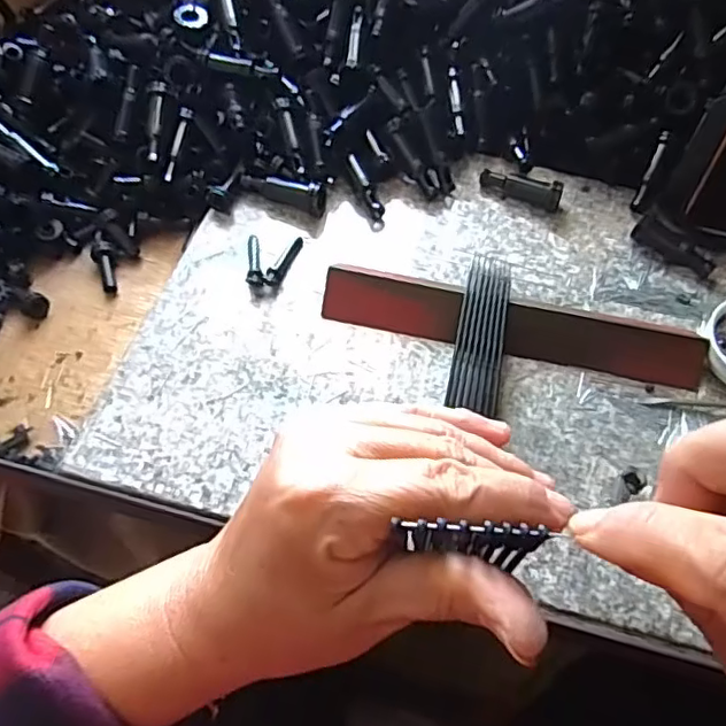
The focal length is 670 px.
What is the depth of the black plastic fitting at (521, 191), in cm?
53.0
